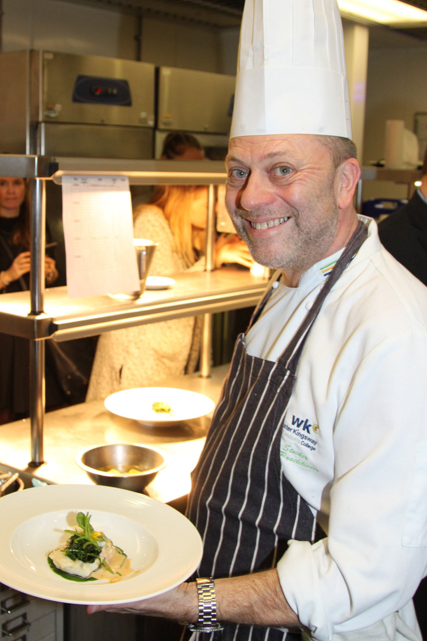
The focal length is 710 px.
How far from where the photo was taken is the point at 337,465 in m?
0.98

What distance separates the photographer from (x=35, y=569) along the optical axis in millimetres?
1049

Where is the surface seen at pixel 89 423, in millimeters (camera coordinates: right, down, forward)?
(-335, 279, 1913)

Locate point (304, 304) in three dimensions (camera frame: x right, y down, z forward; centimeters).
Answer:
(15, -3, 118)

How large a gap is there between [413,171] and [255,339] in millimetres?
1776

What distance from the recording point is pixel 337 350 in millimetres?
1045

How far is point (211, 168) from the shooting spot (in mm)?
1879

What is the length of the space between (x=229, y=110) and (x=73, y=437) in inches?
92.3

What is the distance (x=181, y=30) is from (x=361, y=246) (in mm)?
3665

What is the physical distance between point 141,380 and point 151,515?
1252 mm

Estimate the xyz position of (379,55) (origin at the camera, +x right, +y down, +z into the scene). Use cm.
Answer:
(110, -175, 469)

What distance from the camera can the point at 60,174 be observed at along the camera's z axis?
1439 millimetres

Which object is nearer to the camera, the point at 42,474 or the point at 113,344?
the point at 42,474

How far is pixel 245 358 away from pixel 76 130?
1998mm

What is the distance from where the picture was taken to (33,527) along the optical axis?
1.14 metres

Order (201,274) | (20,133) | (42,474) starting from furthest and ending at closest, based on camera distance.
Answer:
(20,133)
(201,274)
(42,474)

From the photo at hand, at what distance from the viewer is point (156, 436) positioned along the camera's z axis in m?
1.86

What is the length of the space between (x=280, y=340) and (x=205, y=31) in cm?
389

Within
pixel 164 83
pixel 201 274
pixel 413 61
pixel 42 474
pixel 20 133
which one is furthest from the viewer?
pixel 413 61

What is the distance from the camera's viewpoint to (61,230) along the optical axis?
126 inches

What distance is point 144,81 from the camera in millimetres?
3219

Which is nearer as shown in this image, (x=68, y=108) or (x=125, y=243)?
(x=125, y=243)

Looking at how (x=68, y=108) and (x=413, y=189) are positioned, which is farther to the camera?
(x=413, y=189)
